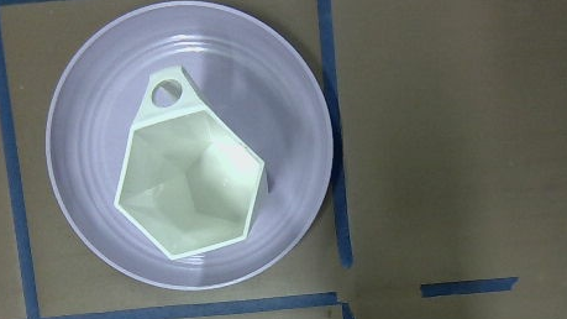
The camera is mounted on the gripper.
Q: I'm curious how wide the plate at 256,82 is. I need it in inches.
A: approx. 7.9 inches
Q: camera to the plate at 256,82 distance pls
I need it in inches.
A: approx. 16.3 inches
